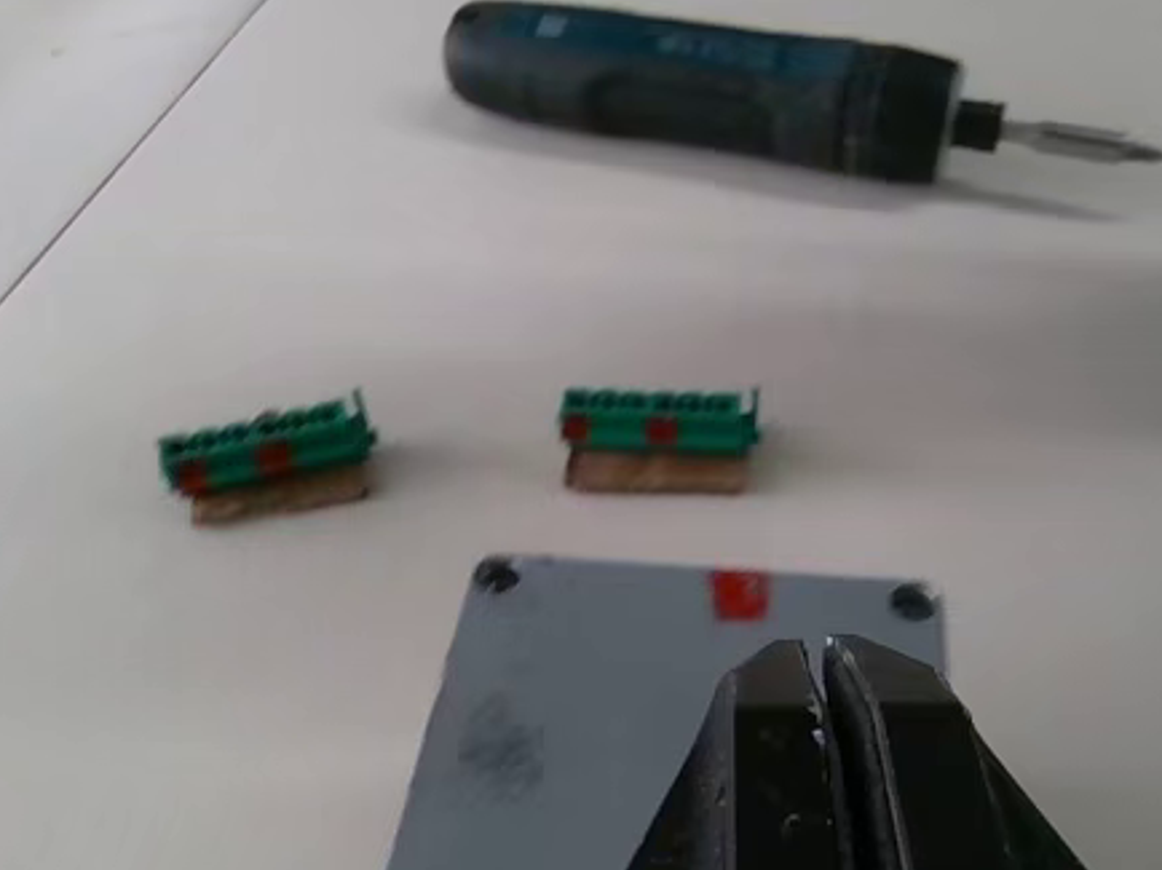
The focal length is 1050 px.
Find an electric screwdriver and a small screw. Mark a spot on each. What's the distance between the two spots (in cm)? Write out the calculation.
Electric screwdriver: at (866, 111), depth: about 31.3 cm
Small screw: at (908, 600), depth: about 17.1 cm
Gap across the image: about 14.6 cm
Depth gap = 31.3 - 17.1 = 14.2 cm
Straight-line distance = sqrt(gap across the image^2 + depth gap^2) = sqrt(14.6^2 + 14.2^2) = 20.4 cm
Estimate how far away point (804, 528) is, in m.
0.251
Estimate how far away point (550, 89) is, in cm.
33.2
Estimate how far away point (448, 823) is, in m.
0.141
